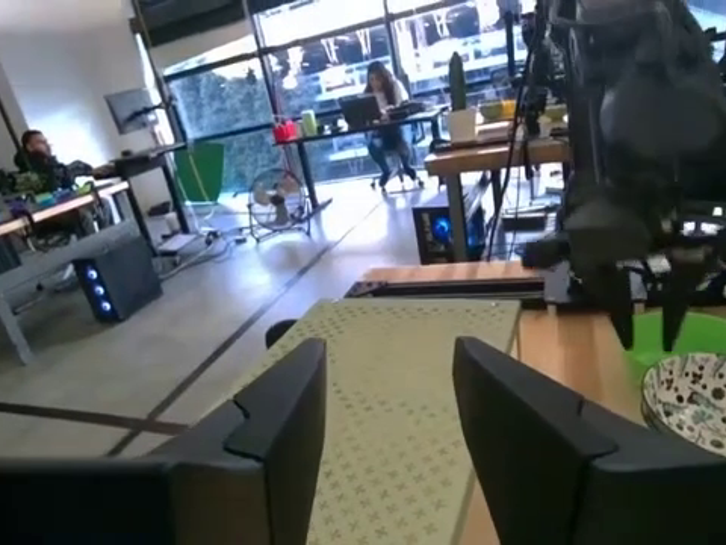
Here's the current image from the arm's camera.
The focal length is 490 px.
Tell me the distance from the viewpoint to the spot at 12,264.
Roughly 3.32 m.
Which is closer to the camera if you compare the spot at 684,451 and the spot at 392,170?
the spot at 684,451
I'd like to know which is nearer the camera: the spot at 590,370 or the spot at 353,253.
The spot at 590,370, by the look of it.
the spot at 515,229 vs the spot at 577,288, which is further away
The spot at 515,229 is the more distant one.
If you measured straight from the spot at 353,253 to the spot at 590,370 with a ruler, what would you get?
Looks like 3.07 m.
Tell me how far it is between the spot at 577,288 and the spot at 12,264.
They're about 3.80 m apart.
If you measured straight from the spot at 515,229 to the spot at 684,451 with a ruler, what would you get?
The distance is about 2.89 m.
